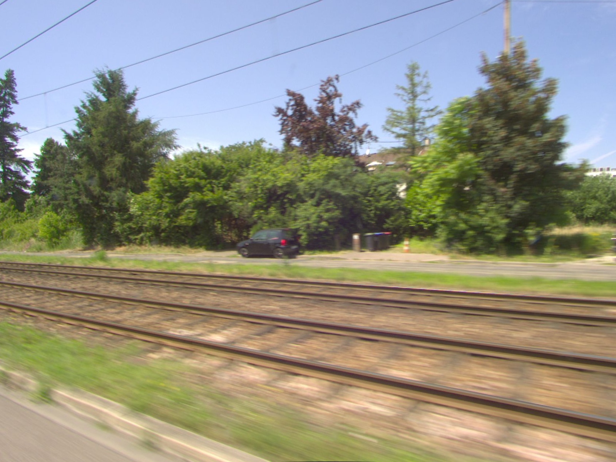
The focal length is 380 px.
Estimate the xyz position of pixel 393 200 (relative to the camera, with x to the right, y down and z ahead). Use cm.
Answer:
(607, -211, 2654)

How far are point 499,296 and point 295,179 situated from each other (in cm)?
1596

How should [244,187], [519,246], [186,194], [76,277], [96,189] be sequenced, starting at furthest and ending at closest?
[96,189] → [186,194] → [244,187] → [519,246] → [76,277]

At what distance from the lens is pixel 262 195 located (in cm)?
2331

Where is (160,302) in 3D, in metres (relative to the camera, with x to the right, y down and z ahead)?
(-2.97, 1.39, 7.79)

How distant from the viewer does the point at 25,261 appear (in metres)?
19.9

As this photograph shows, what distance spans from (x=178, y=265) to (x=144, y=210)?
1638 cm

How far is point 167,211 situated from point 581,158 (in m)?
24.4

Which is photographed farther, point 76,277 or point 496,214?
point 496,214

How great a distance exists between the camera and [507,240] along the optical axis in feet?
52.2

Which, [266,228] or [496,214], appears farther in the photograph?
[266,228]

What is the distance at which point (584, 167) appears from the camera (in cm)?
1538

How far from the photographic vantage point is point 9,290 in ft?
35.9

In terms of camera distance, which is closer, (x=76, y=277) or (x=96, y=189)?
(x=76, y=277)

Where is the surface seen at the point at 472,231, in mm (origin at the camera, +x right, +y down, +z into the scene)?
(7089, 39, 15965)

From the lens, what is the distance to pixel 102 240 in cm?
3358

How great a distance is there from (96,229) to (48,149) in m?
48.8

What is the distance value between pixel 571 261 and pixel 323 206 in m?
13.7

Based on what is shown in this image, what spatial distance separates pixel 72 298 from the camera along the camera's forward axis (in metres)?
9.05

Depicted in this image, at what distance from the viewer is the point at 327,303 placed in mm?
7589

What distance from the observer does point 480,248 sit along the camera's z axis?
52.5ft

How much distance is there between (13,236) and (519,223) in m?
49.8

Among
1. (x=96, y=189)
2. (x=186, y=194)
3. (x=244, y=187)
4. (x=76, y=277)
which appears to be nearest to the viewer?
(x=76, y=277)
